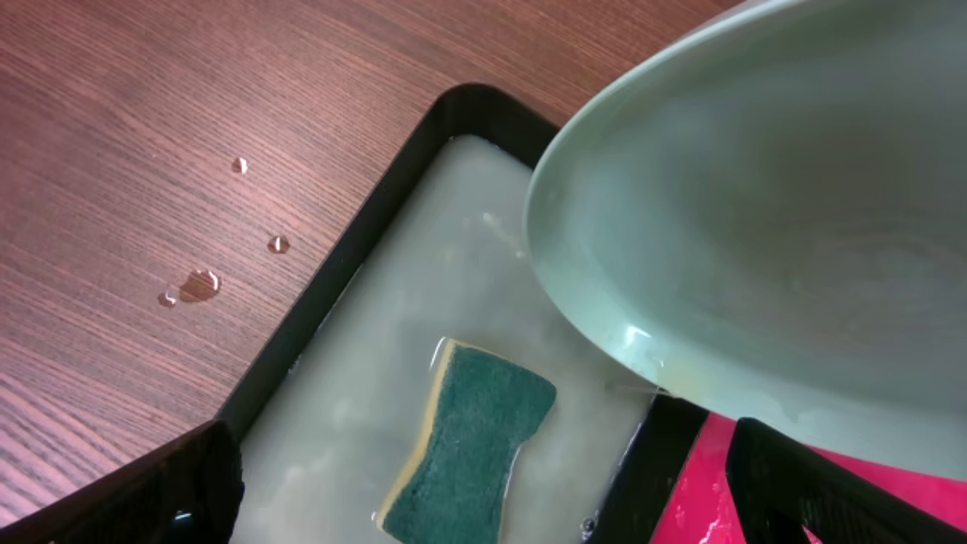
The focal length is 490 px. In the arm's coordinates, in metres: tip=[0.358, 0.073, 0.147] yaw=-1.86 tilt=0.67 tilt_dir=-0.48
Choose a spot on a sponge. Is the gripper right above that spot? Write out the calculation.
Sponge: at (491, 399)
Where the gripper would land: (438, 404)
Gap right in the image ≈ 0.024 m
Gap up in the image ≈ 0.002 m
Image right, in the arm's axes = (cos(yaw), sin(yaw)) = (cos(-1.86), sin(-1.86)) = (-0.285, -0.958)
Image up, in the arm's axes = (-sin(yaw), cos(yaw)) = (0.958, -0.285)
Move = gap right × image right + gap up × image up = 0.024 × (-0.285, -0.958) + 0.002 × (0.958, -0.285) = (-0.005, -0.024) m
Goal = tip + move = (0.358, 0.073) + (-0.005, -0.024) = (0.353, 0.049) m
Distance to move = √((-0.005)² + (-0.024)²) = 0.025 m
Lined up (within 0.02 m)? 0.025 ≥ 0.02, so no
